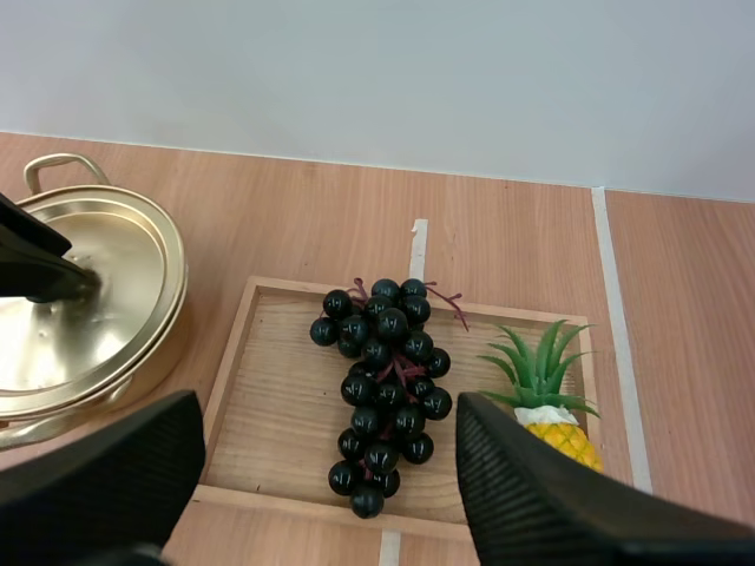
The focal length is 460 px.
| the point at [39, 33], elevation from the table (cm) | 11 |
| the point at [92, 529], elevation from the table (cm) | 25 |
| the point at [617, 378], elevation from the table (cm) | 0 |
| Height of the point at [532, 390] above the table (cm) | 6 |
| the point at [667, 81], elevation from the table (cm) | 11 |
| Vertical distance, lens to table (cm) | 33 |
